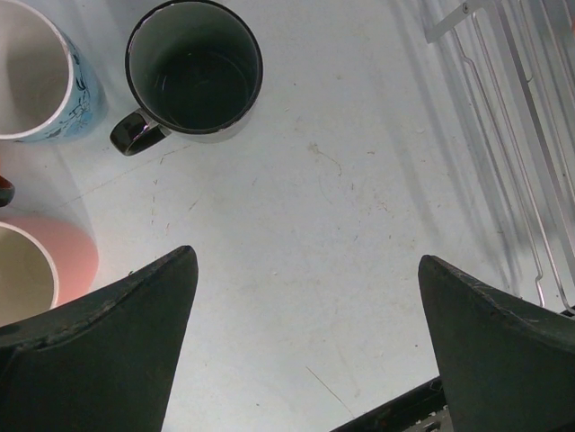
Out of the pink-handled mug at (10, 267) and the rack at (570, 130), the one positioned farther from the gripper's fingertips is the rack.
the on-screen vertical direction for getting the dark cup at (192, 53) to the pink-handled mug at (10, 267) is down
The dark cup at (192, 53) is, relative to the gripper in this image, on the left.
